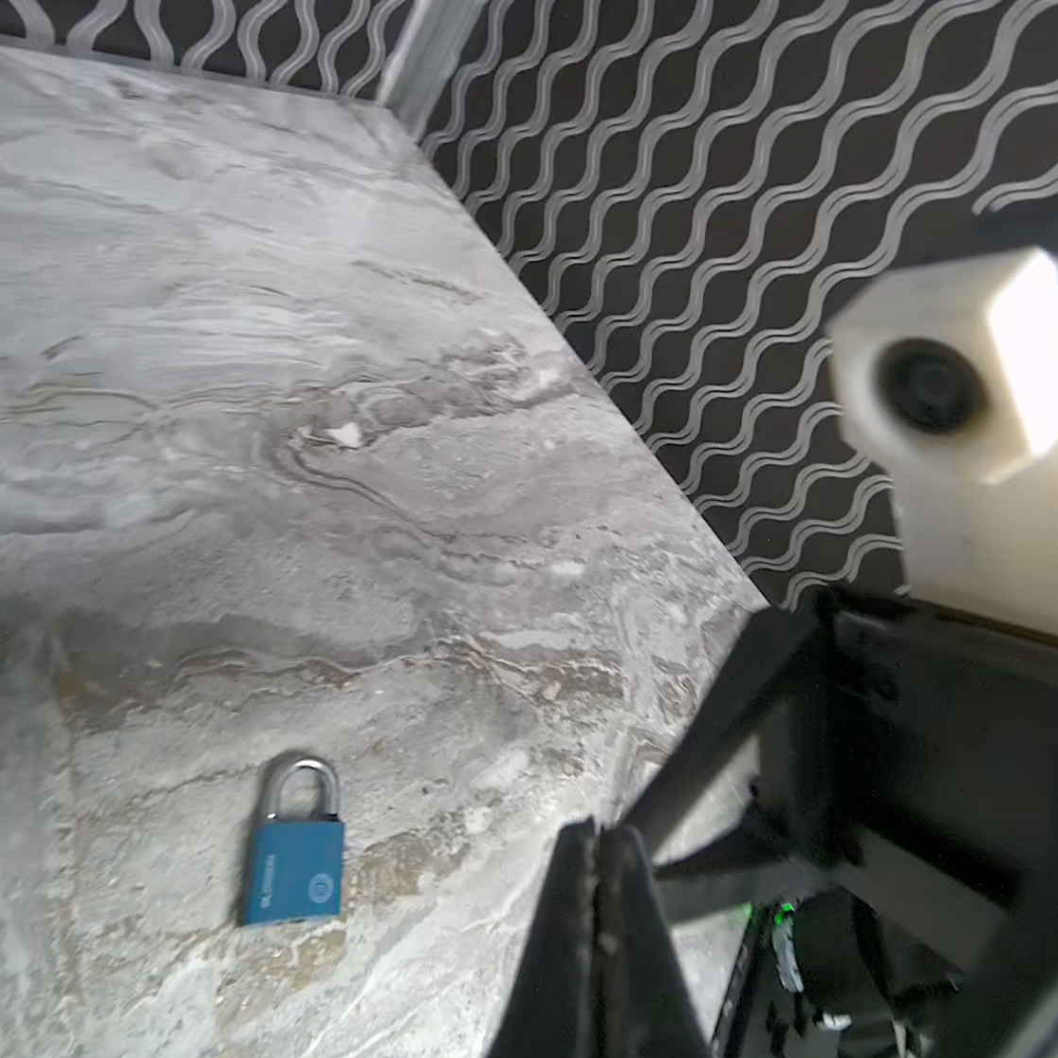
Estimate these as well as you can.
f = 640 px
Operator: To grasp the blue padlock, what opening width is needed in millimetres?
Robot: 36
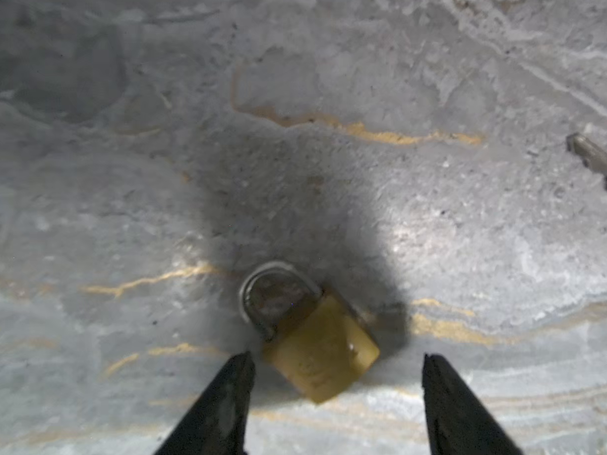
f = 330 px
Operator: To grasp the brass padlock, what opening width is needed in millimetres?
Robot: 25
